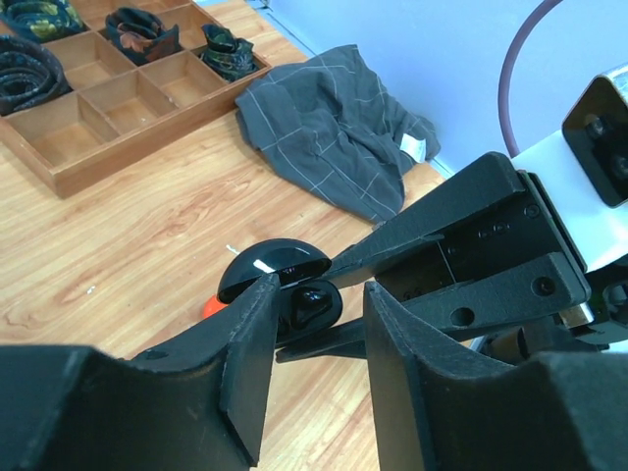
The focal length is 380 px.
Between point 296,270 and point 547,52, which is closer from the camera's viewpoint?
point 296,270

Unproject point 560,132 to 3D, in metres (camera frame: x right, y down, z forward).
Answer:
(0.103, -0.045, 0.162)

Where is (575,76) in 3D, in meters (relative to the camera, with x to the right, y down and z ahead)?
(0.368, -0.235, 0.546)

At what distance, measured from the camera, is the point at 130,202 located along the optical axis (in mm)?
452

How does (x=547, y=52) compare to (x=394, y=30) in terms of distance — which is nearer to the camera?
(x=547, y=52)

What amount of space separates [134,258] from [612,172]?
1.385 ft

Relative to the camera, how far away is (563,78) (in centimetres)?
55.6

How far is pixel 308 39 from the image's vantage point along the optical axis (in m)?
0.804

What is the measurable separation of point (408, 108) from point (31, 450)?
784mm

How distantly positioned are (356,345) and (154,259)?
32.9 centimetres

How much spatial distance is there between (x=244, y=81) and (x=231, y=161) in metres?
0.120

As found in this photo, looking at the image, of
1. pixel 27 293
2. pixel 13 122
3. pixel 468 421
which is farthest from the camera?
pixel 13 122

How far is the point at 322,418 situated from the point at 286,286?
29.9 cm

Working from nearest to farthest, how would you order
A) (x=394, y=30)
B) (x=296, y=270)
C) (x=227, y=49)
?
1. (x=296, y=270)
2. (x=227, y=49)
3. (x=394, y=30)

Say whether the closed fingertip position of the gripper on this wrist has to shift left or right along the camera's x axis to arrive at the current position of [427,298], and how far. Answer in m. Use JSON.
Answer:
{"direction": "right", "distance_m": 0.047}

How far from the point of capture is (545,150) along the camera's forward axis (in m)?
0.166

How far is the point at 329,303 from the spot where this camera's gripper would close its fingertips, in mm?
12

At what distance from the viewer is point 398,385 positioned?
0.245 feet

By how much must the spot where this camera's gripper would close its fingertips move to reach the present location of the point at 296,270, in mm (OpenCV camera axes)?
(-8, -6, 2)

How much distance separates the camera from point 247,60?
565 millimetres

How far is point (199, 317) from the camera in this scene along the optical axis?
16.21 inches

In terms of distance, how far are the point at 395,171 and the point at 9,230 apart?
47.8cm

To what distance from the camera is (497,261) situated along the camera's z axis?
6.77 inches

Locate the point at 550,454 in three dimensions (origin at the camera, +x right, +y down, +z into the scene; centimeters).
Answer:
(2.0, 1.8, 3.2)

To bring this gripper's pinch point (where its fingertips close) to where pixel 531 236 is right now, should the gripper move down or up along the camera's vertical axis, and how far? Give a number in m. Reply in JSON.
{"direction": "up", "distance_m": 0.019}

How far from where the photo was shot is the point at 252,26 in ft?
2.303

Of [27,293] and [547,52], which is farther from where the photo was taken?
[547,52]
